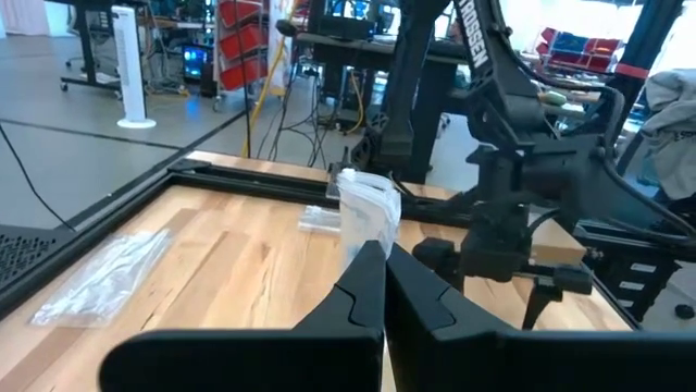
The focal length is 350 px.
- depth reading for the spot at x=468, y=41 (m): 0.41
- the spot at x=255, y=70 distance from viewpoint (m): 3.71
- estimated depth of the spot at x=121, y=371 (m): 0.04
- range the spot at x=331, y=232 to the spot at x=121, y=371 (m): 0.54
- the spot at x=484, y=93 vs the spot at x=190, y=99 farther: spot at x=190, y=99
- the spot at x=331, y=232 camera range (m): 0.58
